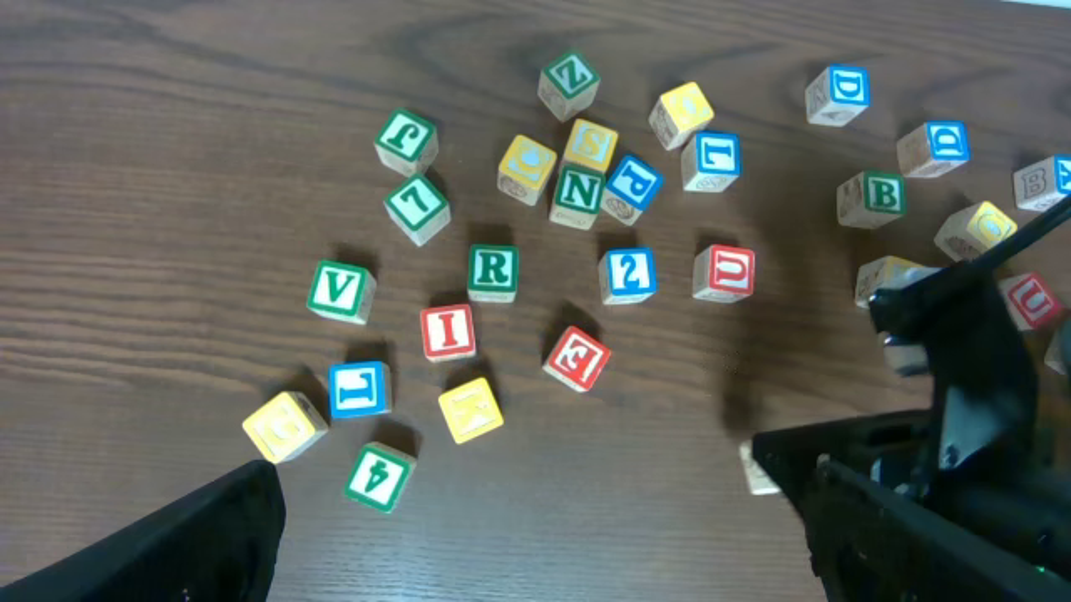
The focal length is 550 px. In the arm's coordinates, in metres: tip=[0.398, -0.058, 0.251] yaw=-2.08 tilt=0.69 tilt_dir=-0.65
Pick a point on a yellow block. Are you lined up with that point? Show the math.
Yellow block: pixel (466, 402)
Where the gripper would land if lowered straight down: (488, 445)
Error right in the picture: about -0.015 m
Error up in the picture: about 0.026 m
Picture right, in the arm's axes = (cos(yaw), sin(yaw)) = (cos(-2.08), sin(-2.08)) = (-0.487, -0.873)
Picture up, in the arm's axes = (-sin(yaw), cos(yaw)) = (0.873, -0.487)
Move = error right * picture right + error up * picture up = -0.015 * (-0.487, -0.873) + 0.026 * (0.873, -0.487) = (0.030, 0.000) m
Goal = tip + move = (0.398, -0.058) + (0.030, 0.000) = (0.428, -0.058) m
Length of the move = sqrt(0.030^2 + 0.000^2) = 0.030 m
Lined up (within 0.02 m)? 0.030 >= 0.02, so no
